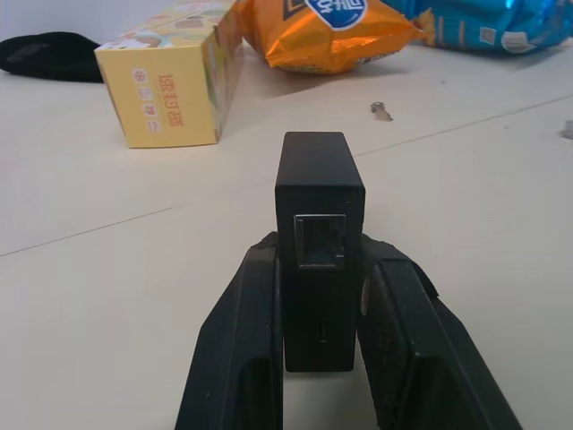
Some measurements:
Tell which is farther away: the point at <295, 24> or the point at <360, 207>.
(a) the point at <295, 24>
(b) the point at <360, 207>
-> a
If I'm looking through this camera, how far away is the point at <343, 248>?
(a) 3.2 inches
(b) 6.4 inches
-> a
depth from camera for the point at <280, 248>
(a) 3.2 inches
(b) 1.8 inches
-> a
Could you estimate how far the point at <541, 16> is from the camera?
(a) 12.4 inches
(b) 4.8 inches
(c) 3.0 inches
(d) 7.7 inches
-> a
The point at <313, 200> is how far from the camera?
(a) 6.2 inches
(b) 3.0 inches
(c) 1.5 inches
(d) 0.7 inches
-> b
